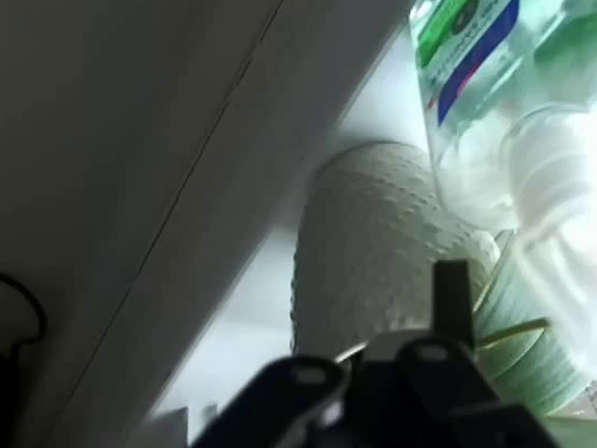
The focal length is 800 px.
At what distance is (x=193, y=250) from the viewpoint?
0.504 metres

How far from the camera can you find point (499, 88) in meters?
0.227

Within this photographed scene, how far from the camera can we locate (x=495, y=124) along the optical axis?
227 millimetres

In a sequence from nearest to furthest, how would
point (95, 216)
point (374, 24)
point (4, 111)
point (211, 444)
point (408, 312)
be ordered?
point (211, 444)
point (408, 312)
point (374, 24)
point (4, 111)
point (95, 216)

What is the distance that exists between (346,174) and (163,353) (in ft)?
0.596

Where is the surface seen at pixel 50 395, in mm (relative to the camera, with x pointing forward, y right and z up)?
(732, -207, -147)

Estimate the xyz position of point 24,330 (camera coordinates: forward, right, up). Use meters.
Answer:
(0.783, -0.244, -0.097)

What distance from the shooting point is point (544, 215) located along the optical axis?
193mm

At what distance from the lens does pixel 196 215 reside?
21.14 inches

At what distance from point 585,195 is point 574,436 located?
0.062m

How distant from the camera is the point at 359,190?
0.311 metres

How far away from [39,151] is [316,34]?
12.43 inches

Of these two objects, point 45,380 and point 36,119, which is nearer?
point 36,119

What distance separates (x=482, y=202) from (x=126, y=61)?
1.350 ft

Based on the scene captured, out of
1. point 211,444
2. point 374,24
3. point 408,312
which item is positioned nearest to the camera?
point 211,444

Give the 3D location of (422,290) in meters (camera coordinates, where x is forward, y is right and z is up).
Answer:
(0.257, 0.040, -0.022)

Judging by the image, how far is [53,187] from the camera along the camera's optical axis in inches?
26.41

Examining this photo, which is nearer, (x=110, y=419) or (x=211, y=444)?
(x=211, y=444)

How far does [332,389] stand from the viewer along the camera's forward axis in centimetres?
11.5

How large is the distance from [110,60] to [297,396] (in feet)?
1.694

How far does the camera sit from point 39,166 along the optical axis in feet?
2.147

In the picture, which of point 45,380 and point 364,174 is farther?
point 45,380

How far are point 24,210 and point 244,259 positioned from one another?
0.362 m
